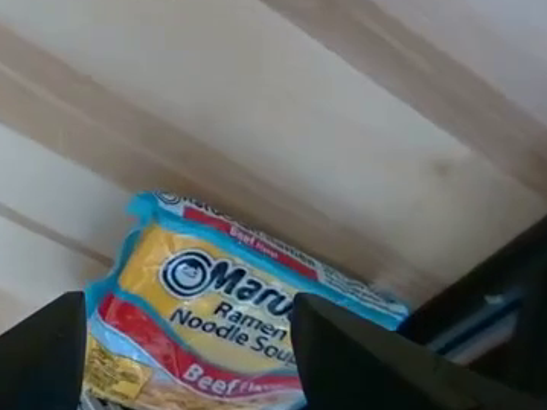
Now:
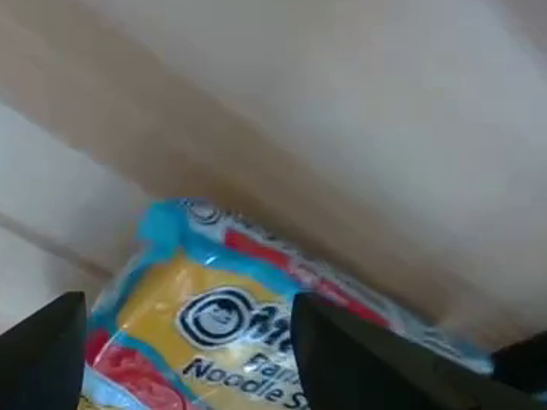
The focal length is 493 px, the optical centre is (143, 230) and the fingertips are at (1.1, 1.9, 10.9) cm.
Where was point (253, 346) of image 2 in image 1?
[218, 296]
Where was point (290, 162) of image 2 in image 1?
[224, 160]
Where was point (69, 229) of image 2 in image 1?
[79, 227]
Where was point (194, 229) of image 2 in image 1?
[162, 207]
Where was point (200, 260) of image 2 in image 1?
[170, 230]
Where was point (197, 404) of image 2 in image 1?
[184, 349]
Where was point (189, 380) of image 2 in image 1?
[176, 327]
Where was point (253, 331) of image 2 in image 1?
[215, 282]
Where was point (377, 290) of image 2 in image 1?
[304, 251]
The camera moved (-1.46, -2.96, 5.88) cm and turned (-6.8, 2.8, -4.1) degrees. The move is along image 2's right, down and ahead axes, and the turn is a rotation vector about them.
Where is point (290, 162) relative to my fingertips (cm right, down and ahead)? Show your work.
Match in image 1: (224, 160)
Lens distortion: small
Corrected for the turn = (224, 160) rotated by (6.8, -2.8, 4.1) degrees = (208, 105)
Shift in x = 208 − 290 = -82 px
Pixels from centre = 208 − 143 = 65 px
Depth = (focal length × move right − pixels from centre × move ahead) / shift = (493 × (-1.46) − 65 × 5.88) / (-82) = (-719.78 − 382.2) / (-82) = -1101.98 / (-82) = 13.4 cm
Right of the camera = (x − centre x) × depth / focal length = (290 − 143) × 13.4 / 493 = 4.0 cm
Down from the camera = (y − centre y) × depth / focal length = (162 − 230) × 13.4 / 493 = -1.8 cm
From the fingertips = (right, down, depth) − fingertips = (4.0, -1.8, 13.4) − (1.1, 1.9, 10.9) = (2.9, -3.7, 2.5) cm
If I closed now, would that point be between the fingertips? no
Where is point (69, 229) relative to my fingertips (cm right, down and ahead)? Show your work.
Match in image 1: (79, 227)
Lens distortion: small
Corrected for the turn = (79, 227) rotated by (6.8, -2.8, 4.1) degrees = (56, 162)
Shift in y = 162 − 229 = -67 px
Pixels from centre = 162 − 230 = -68 px
Depth = (focal length × move down − pixels from centre × move ahead) / shift = (493 × (-2.96) − (-68) × 5.88) / (-67) = (-1459.28 − (-399.84)) / (-67) = -1059.44 / (-67) = 15.8 cm
Right of the camera = (x − centre x) × depth / focal length = (69 − 143) × 15.8 / 493 = -2.4 cm
Down from the camera = (y − centre y) × depth / focal length = (229 − 230) × 15.8 / 493 = 0.0 cm
From the fingertips = (right, down, depth) − fingertips = (-2.4, 0.0, 15.8) − (1.1, 1.9, 10.9) = (-3.5, -1.9, 4.9) cm
If I closed now, would that point be between the fingertips? no
